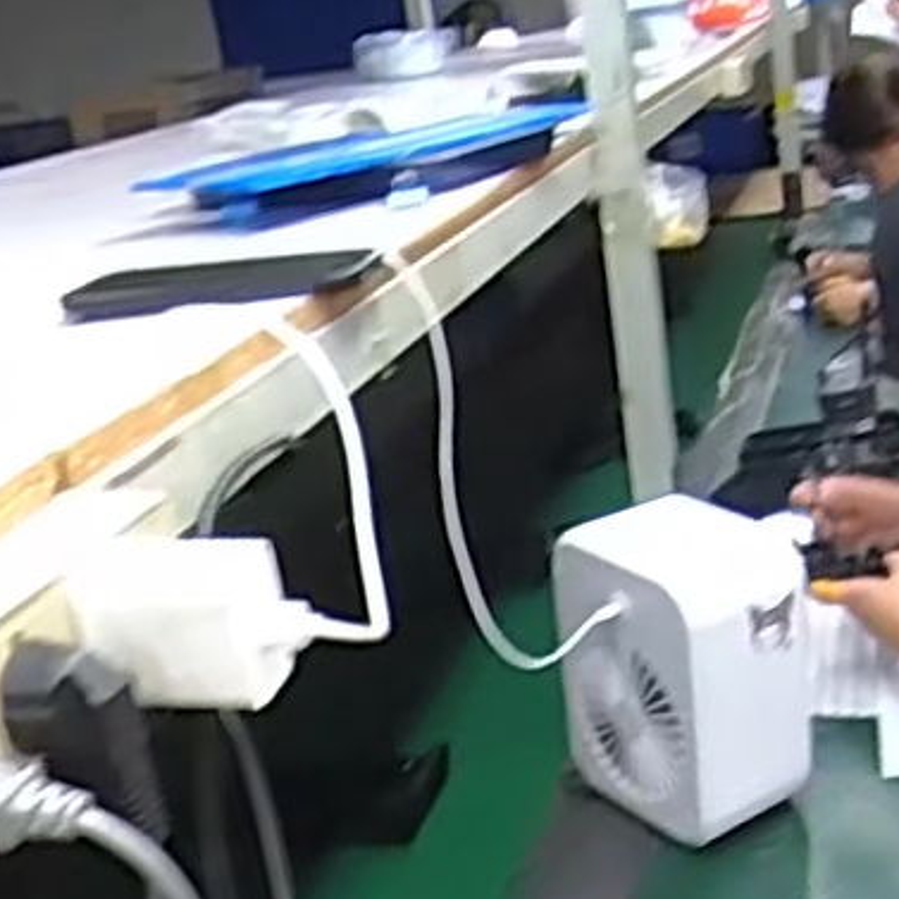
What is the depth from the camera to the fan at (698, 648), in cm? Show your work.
Edge pixels: (682, 495), (682, 846)
Physical span across the line of sight ≈ 25.6 cm
Apparent span = 846 - 495 = 351 px
Focal length ≈ 1440 px
Depth = focal length · physical span / apparent span = 1440 · 25.6 / 351 = 105.0 cm
